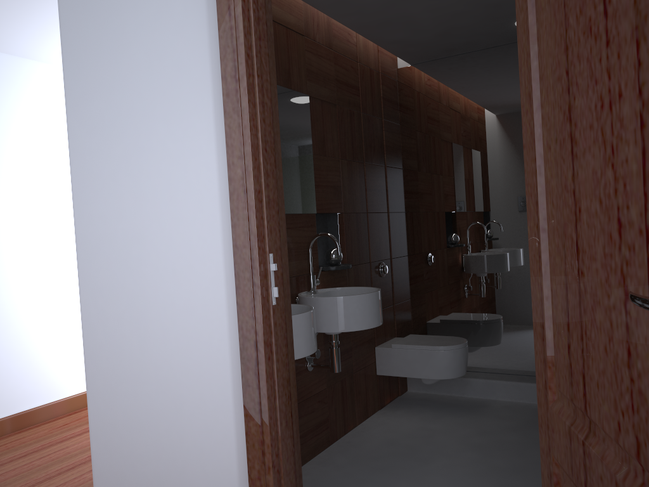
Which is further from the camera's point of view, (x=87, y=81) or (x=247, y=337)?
(x=87, y=81)

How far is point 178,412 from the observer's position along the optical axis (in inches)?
67.3

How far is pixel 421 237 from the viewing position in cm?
405

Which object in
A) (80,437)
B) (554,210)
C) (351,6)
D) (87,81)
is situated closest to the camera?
(554,210)

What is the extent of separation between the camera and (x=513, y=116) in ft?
12.1

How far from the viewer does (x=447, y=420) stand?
3348mm

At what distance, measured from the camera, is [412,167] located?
4.06m

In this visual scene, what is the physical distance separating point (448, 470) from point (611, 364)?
2.14m

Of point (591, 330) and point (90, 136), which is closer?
point (591, 330)

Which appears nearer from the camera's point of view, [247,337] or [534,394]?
[247,337]

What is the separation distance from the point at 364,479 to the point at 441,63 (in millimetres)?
2756

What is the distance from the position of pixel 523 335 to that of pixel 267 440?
269cm

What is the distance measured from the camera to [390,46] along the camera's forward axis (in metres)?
3.59

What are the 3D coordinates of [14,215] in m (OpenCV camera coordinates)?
(-2.05, -0.19, 3.72)

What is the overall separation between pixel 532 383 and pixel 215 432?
8.36 feet

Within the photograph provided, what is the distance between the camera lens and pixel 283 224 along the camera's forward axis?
1.61m

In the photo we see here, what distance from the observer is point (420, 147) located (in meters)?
4.02

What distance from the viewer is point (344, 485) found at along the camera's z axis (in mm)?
2589

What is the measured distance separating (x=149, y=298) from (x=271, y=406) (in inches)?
21.5

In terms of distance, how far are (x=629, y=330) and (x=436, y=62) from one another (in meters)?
3.54

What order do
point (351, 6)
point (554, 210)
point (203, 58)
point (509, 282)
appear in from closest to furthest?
1. point (554, 210)
2. point (203, 58)
3. point (351, 6)
4. point (509, 282)

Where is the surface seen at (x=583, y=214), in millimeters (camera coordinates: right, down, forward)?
(377, -43, 819)

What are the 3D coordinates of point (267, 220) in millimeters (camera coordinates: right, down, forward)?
(-150, -60, 1489)
